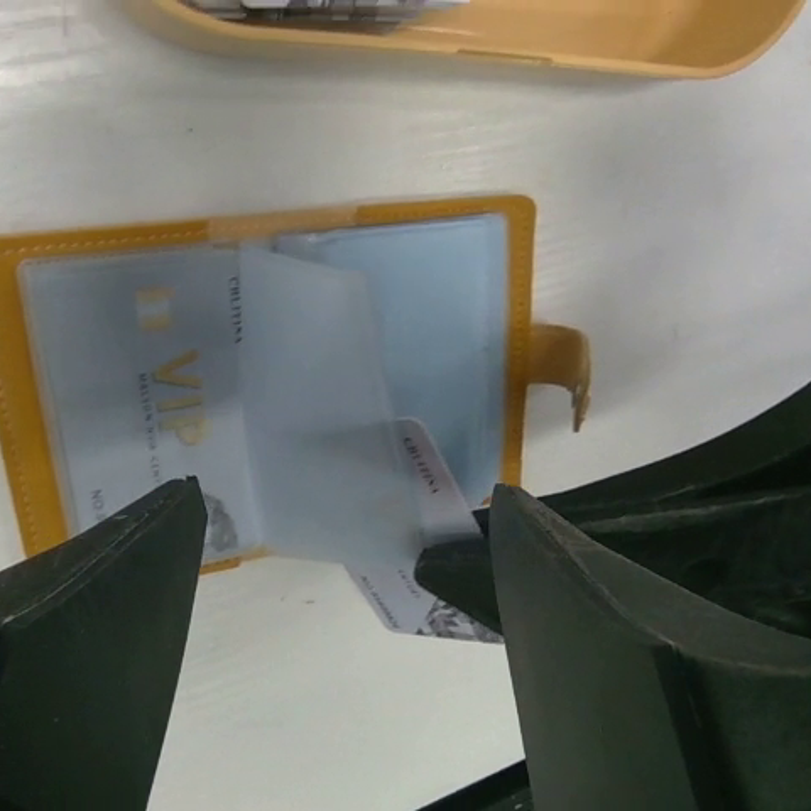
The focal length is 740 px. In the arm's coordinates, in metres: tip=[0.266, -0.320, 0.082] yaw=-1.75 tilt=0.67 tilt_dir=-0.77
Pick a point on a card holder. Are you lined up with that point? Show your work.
Card holder: at (220, 350)
Spot straight below the gripper: (264, 399)
Error right in the image ≈ -0.010 m
Error up in the image ≈ 0.014 m
Image right, in the arm's axes = (cos(yaw), sin(yaw)) = (cos(-1.75), sin(-1.75)) = (-0.178, -0.984)
Image up, in the arm's axes = (-sin(yaw), cos(yaw)) = (0.984, -0.178)
Move = error right × image right + error up × image up = -0.010 × (-0.178, -0.984) + 0.014 × (0.984, -0.178) = (0.016, 0.007) m
New position = tip + move = (0.266, -0.320) + (0.016, 0.007) = (0.282, -0.313) m
Length of the move = √(0.016² + 0.007²) = 0.017 m
Lined up (within 0.02 m)? 0.017 < 0.02, so yes
